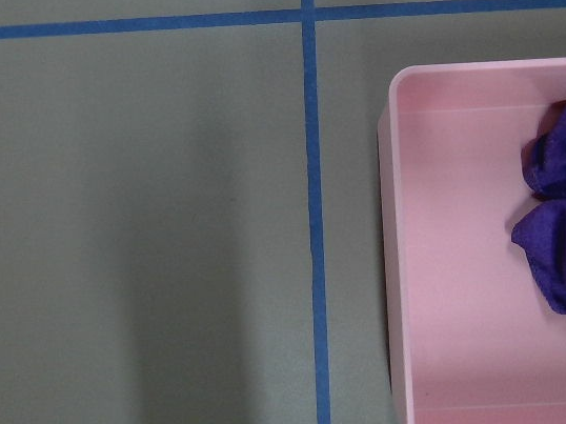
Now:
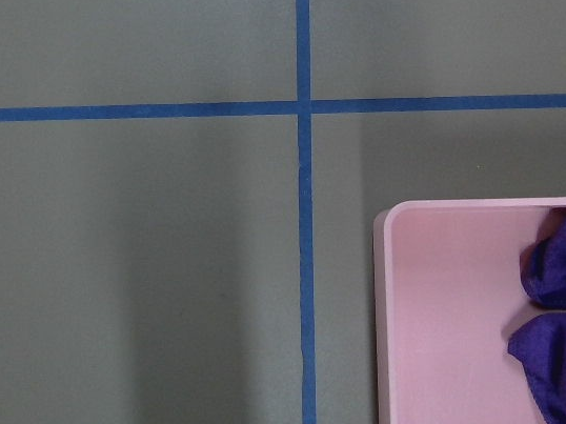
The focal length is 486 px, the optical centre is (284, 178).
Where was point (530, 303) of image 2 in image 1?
[532, 196]
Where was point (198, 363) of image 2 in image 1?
[211, 266]
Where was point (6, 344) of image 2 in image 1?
[24, 254]
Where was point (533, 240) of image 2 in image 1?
[534, 136]
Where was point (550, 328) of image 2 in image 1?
[552, 214]
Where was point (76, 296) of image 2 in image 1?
[91, 205]
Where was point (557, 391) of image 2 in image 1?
[561, 279]
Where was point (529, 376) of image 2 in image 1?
[533, 265]
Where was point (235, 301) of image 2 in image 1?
[245, 205]
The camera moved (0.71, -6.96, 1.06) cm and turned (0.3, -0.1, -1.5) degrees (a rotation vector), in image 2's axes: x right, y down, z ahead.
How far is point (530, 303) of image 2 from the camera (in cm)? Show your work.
In image 1: (532, 196)
Lens distortion: small
Corrected for the turn = (532, 196) rotated by (-0.3, 0.1, 1.5) degrees = (533, 205)
Disparity in y = 205 − 303 = -98 px
Pixels from centre = 205 − 178 = 27 px
Depth = (focal length × move down − pixels from centre × move ahead) ÷ disparity = (486 × (-6.96) − 27 × 1.06) ÷ (-98) = (-3382.56 − 28.62) ÷ (-98) = -3411.18 ÷ (-98) = 34.8 cm
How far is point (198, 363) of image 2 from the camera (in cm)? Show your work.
In image 1: (211, 266)
Lens distortion: small
Corrected for the turn = (211, 266) rotated by (-0.3, 0.1, 1.5) degrees = (209, 267)
Disparity in y = 267 − 363 = -96 px
Pixels from centre = 267 − 178 = 89 px
Depth = (focal length × move down − pixels from centre × move ahead) ÷ disparity = (486 × (-6.96) − 89 × 1.06) ÷ (-96) = (-3382.56 − 94.34) ÷ (-96) = -3476.9 ÷ (-96) = 36.2 cm
